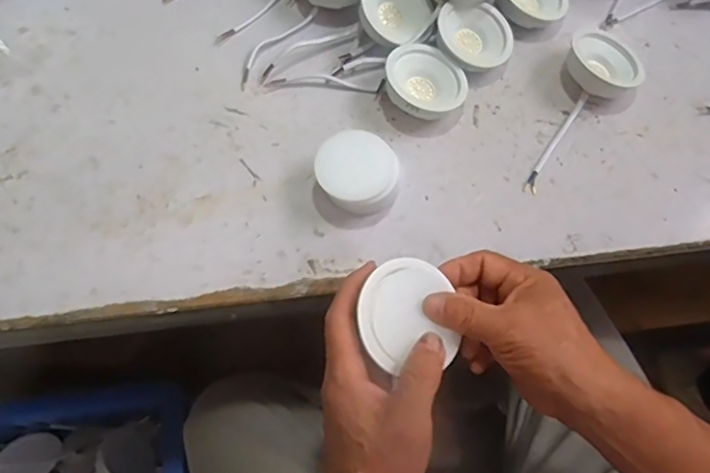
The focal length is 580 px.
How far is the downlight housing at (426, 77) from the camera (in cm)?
50.2
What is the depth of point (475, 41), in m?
0.511
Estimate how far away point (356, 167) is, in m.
0.434
